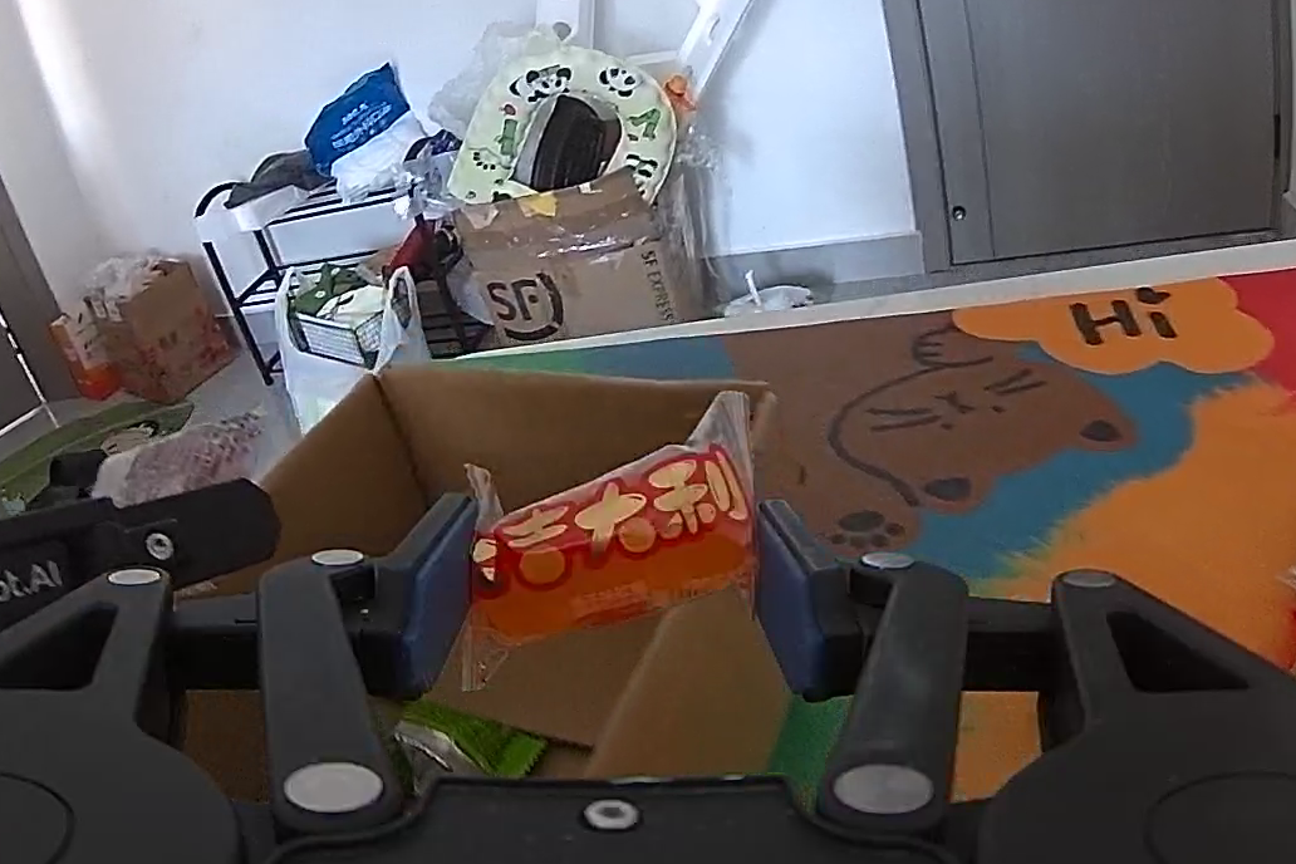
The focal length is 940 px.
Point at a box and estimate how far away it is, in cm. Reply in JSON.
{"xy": [573, 263], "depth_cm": 175.0}
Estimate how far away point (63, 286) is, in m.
2.45
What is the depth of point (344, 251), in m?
2.15
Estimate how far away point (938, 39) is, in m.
1.70
